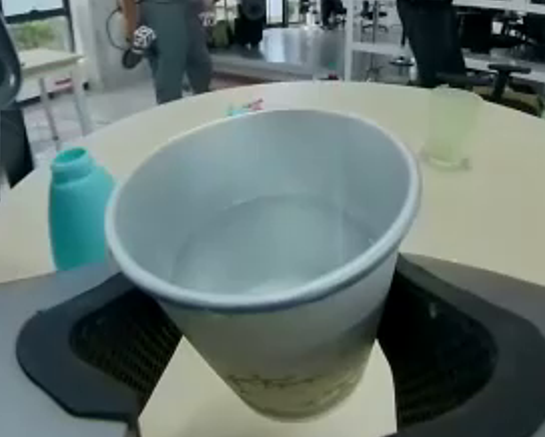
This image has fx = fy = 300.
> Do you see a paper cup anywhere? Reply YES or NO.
YES
